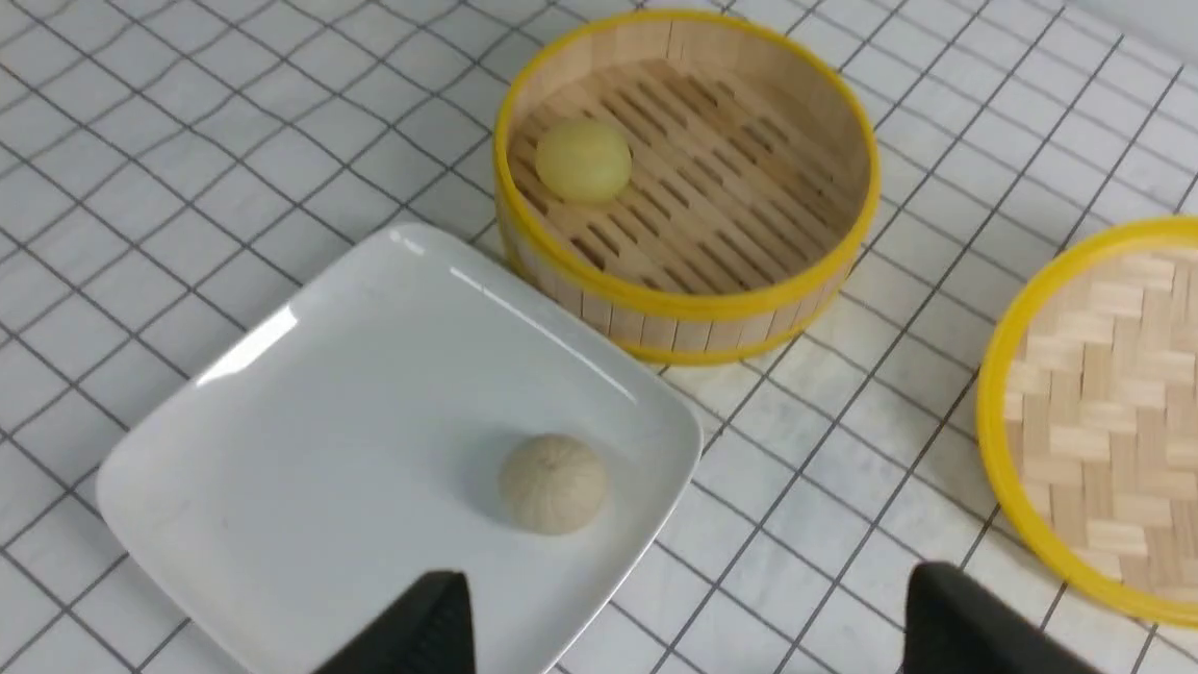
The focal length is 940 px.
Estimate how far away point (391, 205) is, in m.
0.583
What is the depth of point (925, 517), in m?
0.507
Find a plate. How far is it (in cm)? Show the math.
Position in the image: (297, 488)
Endpoints: (236, 660), (562, 310)
Apparent span = √((562 − 236)² + (660 − 310)²) = 478 px
Real span ≈ 24.0 cm
Distance from the camera = focal length × real span / apparent span = 940 × 24.0 / 478 = 47.2 cm
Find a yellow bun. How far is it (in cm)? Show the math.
Position in the image: (583, 154)
Endpoints: (535, 160), (631, 160)
Apparent span = 631 − 535 = 96 px
Real span ≈ 5.5 cm
Distance from the camera = focal length × real span / apparent span = 940 × 5.5 / 96 = 53.9 cm
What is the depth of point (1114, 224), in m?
0.616
